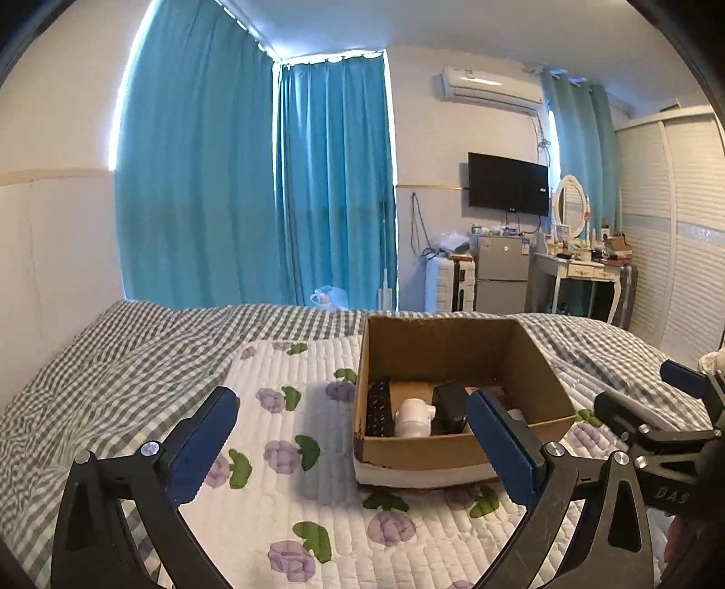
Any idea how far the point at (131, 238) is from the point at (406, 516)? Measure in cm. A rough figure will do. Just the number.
113
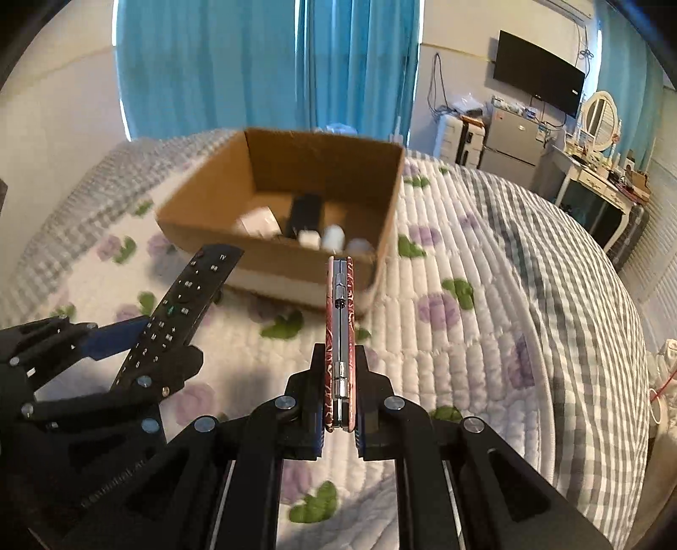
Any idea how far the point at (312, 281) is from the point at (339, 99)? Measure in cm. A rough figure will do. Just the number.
216
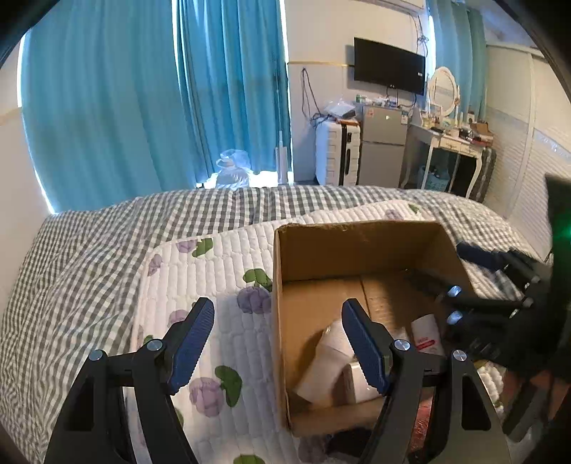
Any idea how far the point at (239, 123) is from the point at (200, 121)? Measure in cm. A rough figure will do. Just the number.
37
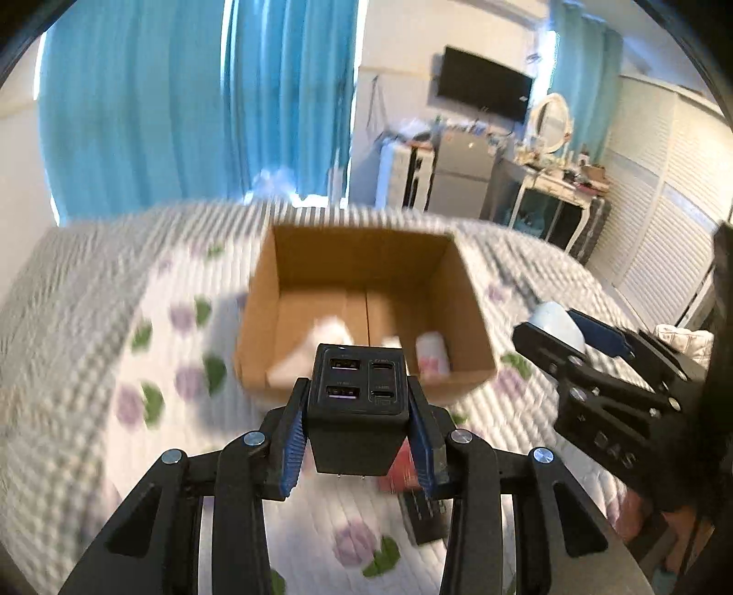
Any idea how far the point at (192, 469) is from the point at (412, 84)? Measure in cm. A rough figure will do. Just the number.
217
